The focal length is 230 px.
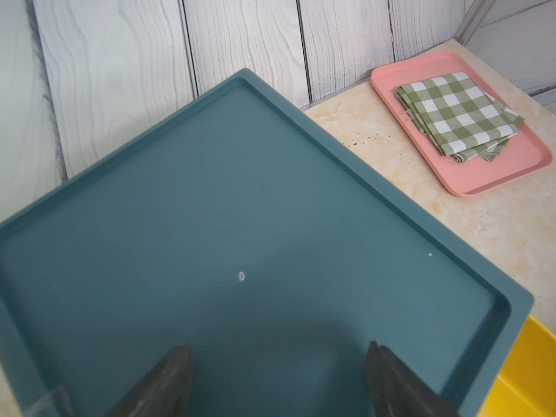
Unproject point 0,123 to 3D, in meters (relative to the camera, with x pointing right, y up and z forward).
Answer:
(-0.298, 0.085, 0.250)

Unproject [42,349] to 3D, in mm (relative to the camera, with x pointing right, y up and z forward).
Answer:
(-99, -55, 93)

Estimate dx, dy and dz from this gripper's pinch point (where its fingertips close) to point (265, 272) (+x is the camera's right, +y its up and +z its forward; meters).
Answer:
(-0.004, 0.026, 0.019)

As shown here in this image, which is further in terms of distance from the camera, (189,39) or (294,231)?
(189,39)

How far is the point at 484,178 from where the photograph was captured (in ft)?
1.35

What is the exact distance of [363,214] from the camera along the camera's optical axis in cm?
12.4

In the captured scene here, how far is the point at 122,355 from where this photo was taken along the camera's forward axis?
0.09 metres

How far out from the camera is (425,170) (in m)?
0.42

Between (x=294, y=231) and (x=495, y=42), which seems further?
(x=495, y=42)

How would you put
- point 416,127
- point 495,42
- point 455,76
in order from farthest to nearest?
point 495,42 → point 455,76 → point 416,127

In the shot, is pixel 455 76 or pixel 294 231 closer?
pixel 294 231

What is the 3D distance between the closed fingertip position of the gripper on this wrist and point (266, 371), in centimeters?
0.8

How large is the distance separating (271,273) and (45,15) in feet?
1.01

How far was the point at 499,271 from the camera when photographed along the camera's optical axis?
110 mm

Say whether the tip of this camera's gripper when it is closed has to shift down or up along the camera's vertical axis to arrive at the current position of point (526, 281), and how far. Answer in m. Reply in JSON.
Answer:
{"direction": "down", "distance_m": 0.045}

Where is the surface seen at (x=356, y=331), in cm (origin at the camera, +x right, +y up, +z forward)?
(3.4, -5.0, 10.0)

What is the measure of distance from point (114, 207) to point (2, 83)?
0.797 feet

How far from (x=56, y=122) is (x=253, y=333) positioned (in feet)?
1.12

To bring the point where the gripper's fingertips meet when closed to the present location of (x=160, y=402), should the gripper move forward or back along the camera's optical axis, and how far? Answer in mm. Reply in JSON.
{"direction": "back", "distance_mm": 27}

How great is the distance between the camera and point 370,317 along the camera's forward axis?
102 millimetres

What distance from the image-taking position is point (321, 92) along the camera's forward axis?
0.49 meters

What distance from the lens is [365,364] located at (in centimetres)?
9.5

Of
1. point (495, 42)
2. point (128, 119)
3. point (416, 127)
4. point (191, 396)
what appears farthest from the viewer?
point (495, 42)

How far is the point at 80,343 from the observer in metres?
0.09

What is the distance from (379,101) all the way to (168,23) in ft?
1.28

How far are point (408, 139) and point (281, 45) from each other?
0.27 metres

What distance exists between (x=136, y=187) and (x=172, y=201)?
0.02 meters
